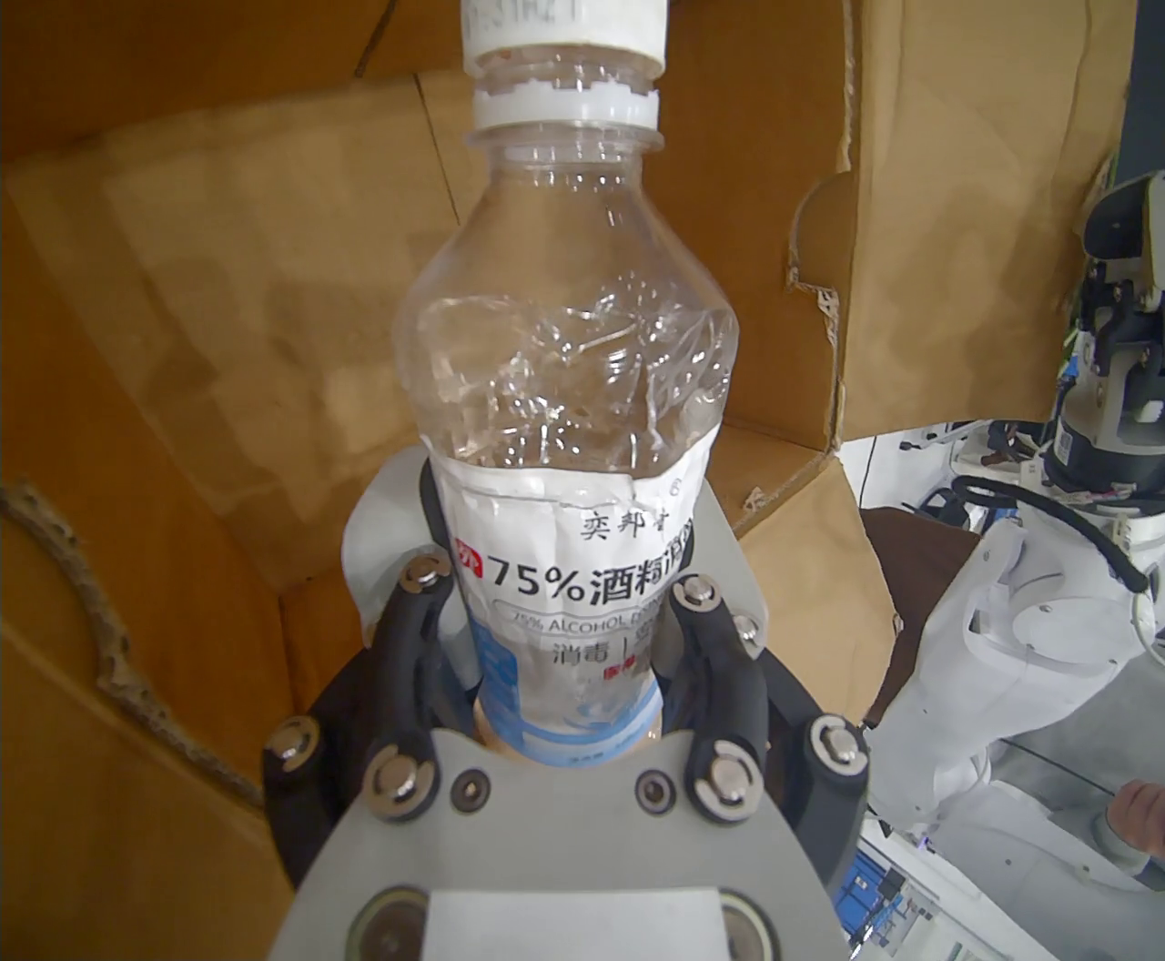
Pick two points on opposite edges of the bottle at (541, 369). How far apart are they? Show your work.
Real span ≈ 6.0 cm
Opposite edges: (394, 339), (724, 407)
Span in the image = √((724 - 394)² + (407 - 339)²) = 337 px
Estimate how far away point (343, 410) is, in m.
0.234
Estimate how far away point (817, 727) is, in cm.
6.9
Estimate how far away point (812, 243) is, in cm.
20.3
